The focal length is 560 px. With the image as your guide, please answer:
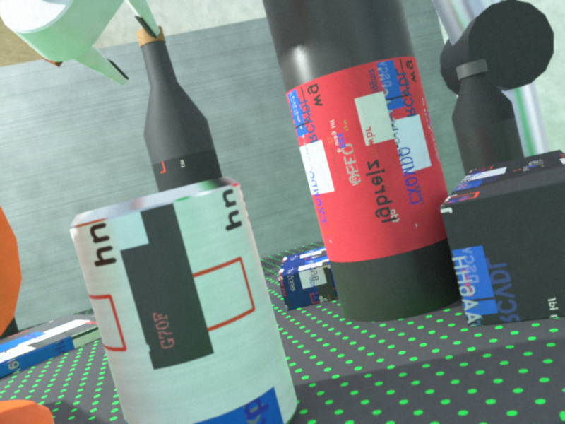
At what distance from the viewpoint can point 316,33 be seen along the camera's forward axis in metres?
0.331

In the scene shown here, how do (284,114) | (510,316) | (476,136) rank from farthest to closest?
(284,114) > (476,136) > (510,316)

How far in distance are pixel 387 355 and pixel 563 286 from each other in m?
0.094

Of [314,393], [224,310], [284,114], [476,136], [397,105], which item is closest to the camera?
[224,310]

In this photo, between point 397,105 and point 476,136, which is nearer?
point 397,105

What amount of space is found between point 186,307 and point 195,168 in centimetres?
42.1

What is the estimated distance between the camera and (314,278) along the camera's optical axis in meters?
0.429

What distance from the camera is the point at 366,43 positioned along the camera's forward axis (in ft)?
1.077

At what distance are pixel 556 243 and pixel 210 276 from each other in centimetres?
17.4

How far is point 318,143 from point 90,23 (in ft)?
0.623

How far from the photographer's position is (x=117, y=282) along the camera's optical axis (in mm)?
210

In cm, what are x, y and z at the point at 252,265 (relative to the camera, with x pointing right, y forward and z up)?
(-1.3, 23.1, -2.2)

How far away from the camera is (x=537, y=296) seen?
28.1cm

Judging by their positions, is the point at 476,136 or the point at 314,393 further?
the point at 476,136

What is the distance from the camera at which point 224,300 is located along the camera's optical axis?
0.216 m

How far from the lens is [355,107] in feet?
1.086

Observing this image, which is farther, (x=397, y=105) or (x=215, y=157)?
(x=215, y=157)

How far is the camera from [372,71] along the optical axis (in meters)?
0.329

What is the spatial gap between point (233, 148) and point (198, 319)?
909mm

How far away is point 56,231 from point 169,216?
89.6 cm

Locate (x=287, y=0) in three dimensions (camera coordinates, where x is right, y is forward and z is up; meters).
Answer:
(0.003, 0.338, 0.129)

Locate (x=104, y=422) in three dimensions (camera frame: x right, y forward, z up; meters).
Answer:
(-0.096, 0.299, -0.113)

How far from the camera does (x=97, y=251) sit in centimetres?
21.2
